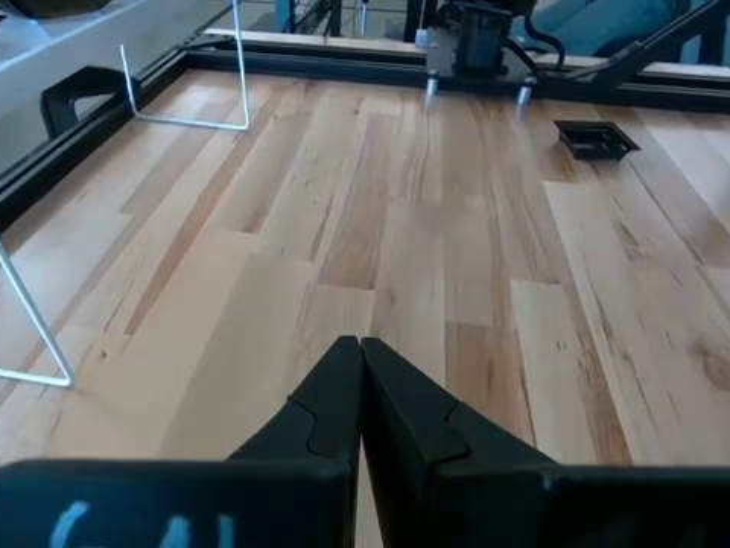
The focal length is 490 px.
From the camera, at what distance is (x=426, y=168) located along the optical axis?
459mm

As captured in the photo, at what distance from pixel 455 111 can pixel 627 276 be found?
0.938ft

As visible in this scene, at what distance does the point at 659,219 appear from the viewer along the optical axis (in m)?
0.422

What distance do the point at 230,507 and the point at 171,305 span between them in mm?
291

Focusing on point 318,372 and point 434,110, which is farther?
point 434,110

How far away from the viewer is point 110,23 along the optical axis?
0.748ft

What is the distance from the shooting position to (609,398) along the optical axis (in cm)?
27.8

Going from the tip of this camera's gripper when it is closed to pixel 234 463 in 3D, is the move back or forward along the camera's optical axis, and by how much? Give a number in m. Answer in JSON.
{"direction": "back", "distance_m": 0.076}

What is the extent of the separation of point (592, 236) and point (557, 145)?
0.156m

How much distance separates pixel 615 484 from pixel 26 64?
22.8cm

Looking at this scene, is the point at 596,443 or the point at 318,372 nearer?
the point at 318,372

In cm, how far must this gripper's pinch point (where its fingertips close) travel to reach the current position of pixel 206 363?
18.6

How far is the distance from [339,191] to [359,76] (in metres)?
0.258

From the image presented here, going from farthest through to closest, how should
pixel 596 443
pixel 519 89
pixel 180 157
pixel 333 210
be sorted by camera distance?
pixel 519 89, pixel 180 157, pixel 333 210, pixel 596 443

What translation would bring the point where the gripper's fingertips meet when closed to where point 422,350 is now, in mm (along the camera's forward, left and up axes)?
(182, -32, -25)

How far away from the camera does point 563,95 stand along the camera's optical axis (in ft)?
1.956

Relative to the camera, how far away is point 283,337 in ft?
0.953

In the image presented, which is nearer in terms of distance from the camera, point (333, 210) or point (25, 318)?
point (25, 318)

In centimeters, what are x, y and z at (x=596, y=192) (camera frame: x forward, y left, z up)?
(44.8, -20.0, 7.1)

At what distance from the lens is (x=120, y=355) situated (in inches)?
10.56

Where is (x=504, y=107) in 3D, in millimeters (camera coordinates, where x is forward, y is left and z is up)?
(579, -157, 190)

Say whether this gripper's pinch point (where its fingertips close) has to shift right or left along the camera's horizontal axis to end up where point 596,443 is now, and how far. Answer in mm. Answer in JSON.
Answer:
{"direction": "right", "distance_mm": 115}

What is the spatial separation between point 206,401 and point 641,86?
0.597 m

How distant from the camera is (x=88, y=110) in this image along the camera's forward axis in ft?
1.535

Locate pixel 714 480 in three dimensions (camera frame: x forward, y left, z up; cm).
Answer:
(3.8, -2.5, -1.5)

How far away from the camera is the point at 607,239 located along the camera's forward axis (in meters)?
0.394

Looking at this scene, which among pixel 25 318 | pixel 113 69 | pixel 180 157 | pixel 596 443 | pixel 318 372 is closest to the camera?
pixel 318 372
